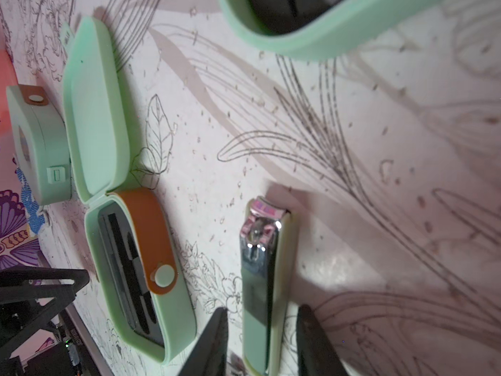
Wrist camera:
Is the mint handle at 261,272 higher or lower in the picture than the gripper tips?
higher
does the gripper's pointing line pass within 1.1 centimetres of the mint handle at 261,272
no
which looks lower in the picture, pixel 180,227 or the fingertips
the fingertips
